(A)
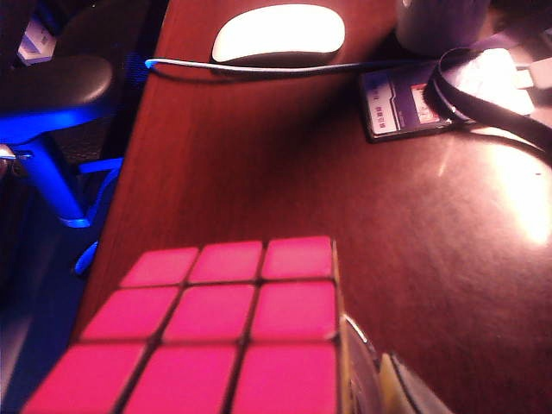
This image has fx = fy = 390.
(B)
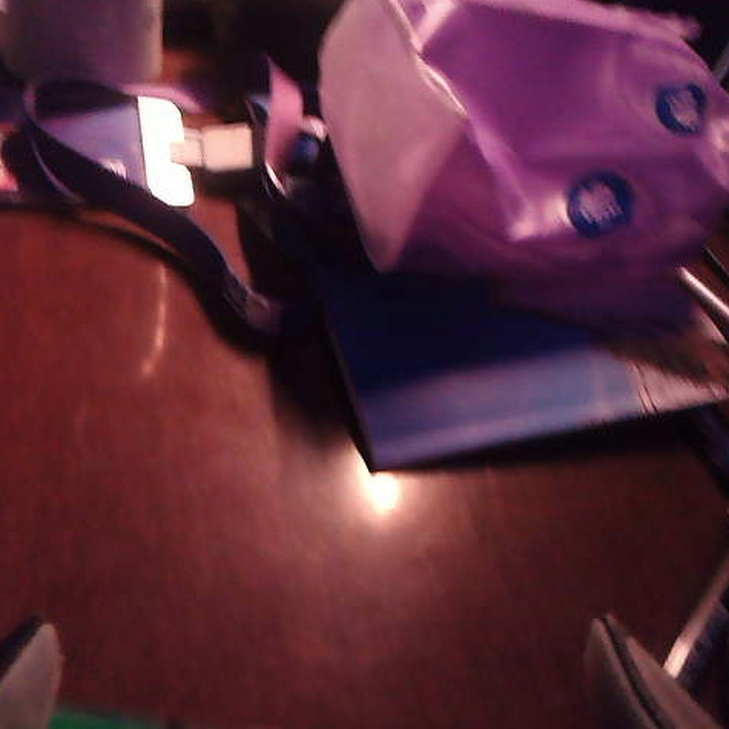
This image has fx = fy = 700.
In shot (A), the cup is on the right.
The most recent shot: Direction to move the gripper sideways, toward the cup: left.
